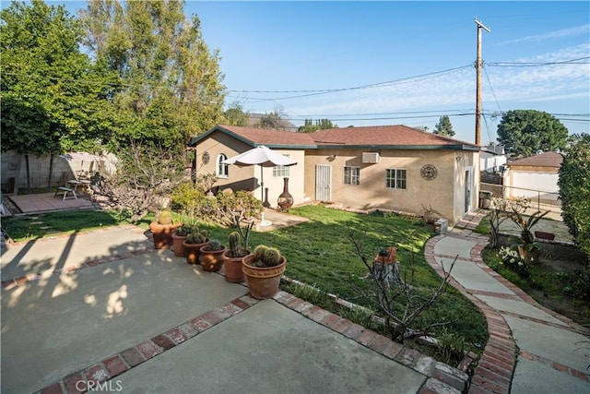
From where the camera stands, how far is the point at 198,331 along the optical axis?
12.2ft

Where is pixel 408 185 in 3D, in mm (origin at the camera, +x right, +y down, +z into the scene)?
(4891, -475, 13227)

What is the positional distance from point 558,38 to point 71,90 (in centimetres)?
2508

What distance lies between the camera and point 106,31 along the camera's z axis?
2255 cm

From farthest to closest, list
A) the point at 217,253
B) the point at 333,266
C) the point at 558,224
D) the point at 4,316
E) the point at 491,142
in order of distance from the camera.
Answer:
the point at 491,142 → the point at 558,224 → the point at 333,266 → the point at 217,253 → the point at 4,316

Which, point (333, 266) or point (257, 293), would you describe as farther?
point (333, 266)

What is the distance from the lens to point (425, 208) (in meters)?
12.8

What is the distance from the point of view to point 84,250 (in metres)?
6.83

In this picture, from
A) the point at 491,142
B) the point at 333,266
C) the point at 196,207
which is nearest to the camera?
the point at 333,266

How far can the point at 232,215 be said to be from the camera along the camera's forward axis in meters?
9.61

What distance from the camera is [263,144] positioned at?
13133 mm

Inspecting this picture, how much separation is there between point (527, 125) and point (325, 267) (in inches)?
2627

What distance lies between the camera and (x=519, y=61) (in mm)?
19812

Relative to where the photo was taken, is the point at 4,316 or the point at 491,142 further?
the point at 491,142

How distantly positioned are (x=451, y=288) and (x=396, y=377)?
3576 millimetres

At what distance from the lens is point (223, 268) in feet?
19.1

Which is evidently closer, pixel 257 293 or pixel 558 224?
pixel 257 293

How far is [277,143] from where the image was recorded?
555 inches

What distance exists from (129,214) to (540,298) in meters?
11.5

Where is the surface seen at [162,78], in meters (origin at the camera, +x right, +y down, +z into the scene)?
(-9.51, -8.49, 22.14)

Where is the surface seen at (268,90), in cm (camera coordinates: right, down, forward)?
(-265, -1069, 3103)

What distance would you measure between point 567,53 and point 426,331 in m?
21.5

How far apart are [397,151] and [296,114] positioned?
103 feet
